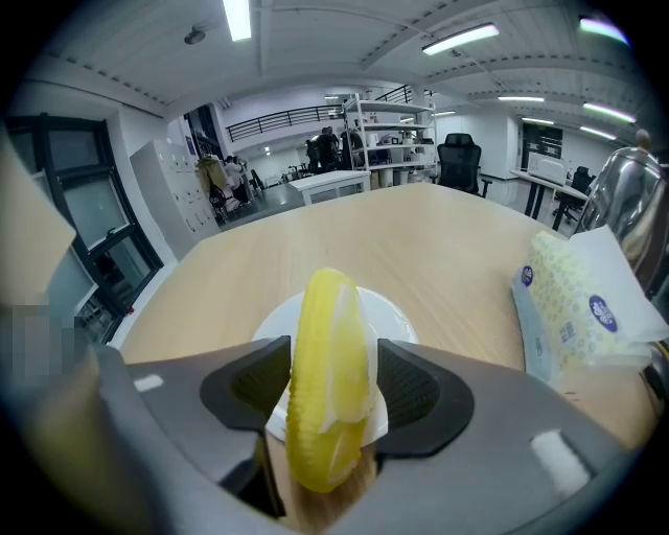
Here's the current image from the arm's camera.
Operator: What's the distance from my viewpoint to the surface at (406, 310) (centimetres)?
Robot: It's roughly 15.3 centimetres from the lens.
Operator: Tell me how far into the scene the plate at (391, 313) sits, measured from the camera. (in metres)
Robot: Approximately 0.140 metres.
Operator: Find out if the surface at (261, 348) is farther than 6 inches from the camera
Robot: No.
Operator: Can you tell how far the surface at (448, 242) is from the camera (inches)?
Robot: That's 9.2 inches.
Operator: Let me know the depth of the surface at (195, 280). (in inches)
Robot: Looks like 11.2 inches.
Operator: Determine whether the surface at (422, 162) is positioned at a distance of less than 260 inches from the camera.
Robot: Yes.
